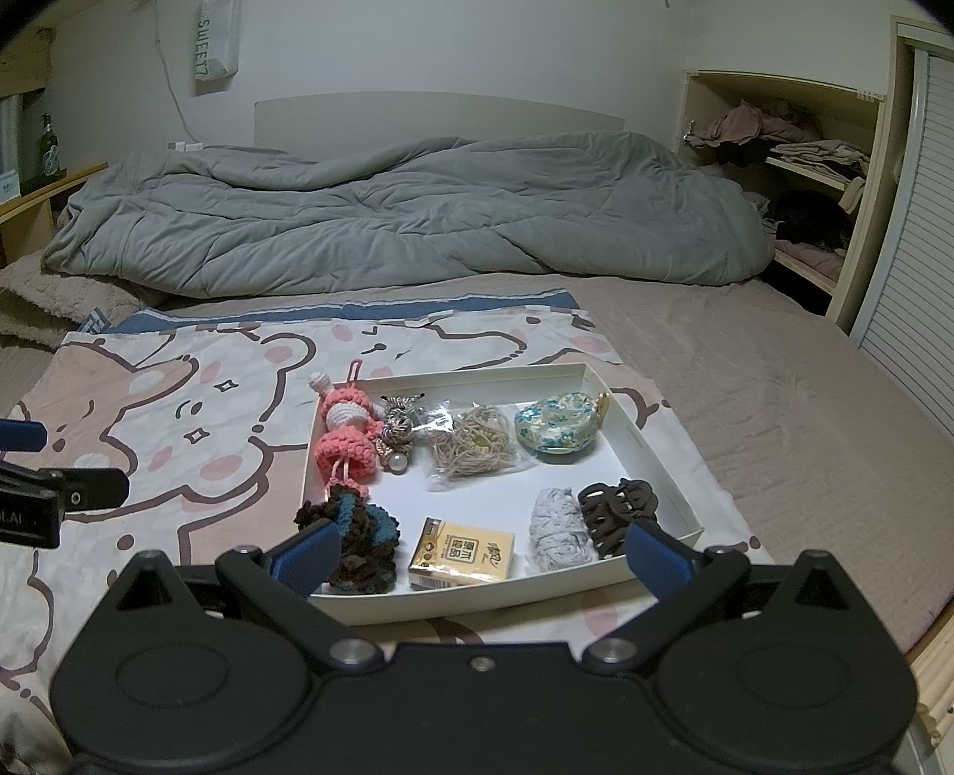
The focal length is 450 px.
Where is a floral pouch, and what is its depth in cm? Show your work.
Pixel: (557, 427)
Endpoints: (514, 423), (600, 423)
Span in pixels = 600 - 514 = 86 px
Real span ≈ 9.0 cm
Distance = focal length × real span / span in pixels = 450 × 9.0 / 86 = 47.1 cm
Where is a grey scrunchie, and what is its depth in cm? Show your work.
Pixel: (557, 527)
Endpoints: (528, 540), (583, 520)
Span in pixels = √((583 - 528)² + (540 - 520)²) = 59 px
Real span ≈ 4.6 cm
Distance = focal length × real span / span in pixels = 450 × 4.6 / 59 = 35.1 cm
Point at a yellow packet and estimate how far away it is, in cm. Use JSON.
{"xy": [462, 554], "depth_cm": 32.5}
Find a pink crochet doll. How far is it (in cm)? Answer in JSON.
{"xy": [346, 434], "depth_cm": 39.8}
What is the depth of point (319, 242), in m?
0.783
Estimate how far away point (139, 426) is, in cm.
44.1
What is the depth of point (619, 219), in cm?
95.6
